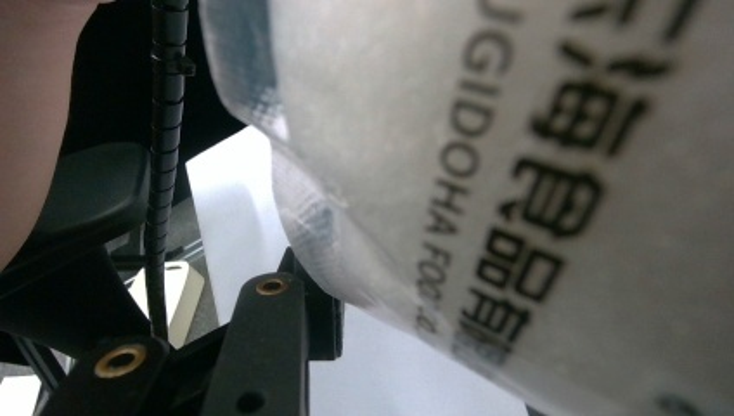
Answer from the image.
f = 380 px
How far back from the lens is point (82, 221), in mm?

It's roughly 215 millimetres from the lens.

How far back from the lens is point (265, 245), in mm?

It's roughly 279 millimetres from the lens.

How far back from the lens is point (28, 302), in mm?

It's roughly 241 millimetres from the lens.

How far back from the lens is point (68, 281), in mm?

It's roughly 252 millimetres from the lens.

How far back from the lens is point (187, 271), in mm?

It's roughly 1120 millimetres from the lens.

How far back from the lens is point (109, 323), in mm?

It's roughly 297 millimetres from the lens.

